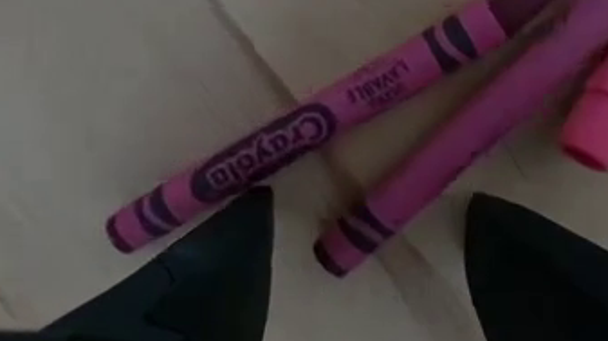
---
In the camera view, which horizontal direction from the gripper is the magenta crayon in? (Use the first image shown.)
right

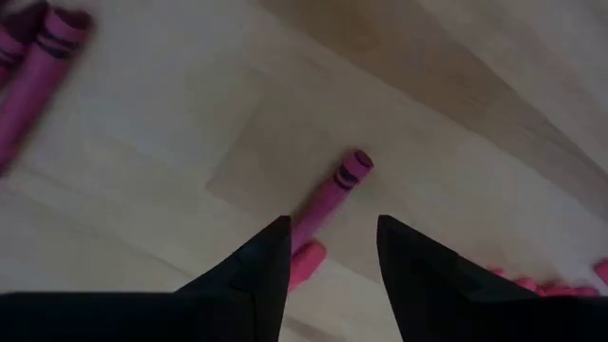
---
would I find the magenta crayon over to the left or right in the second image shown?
left

